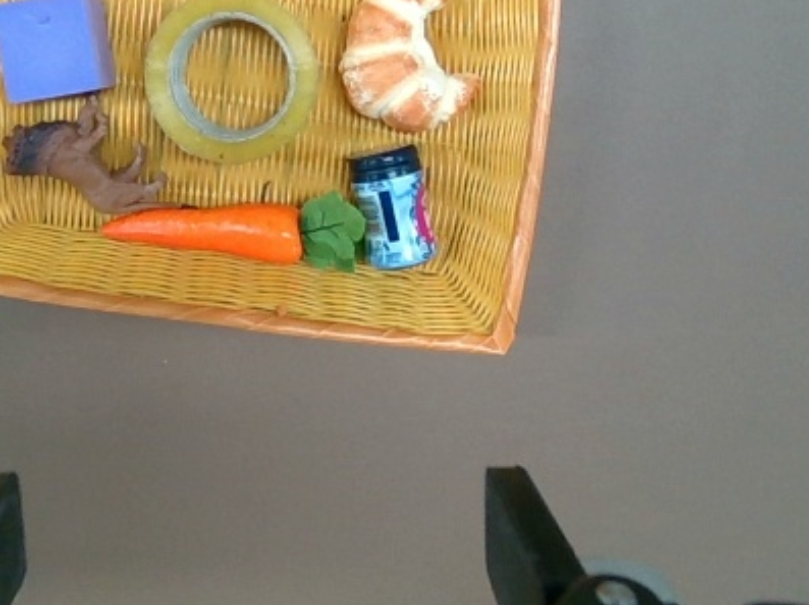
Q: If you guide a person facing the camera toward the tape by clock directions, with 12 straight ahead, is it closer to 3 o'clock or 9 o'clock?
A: 3 o'clock
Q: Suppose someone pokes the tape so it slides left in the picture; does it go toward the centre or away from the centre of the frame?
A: away from the centre
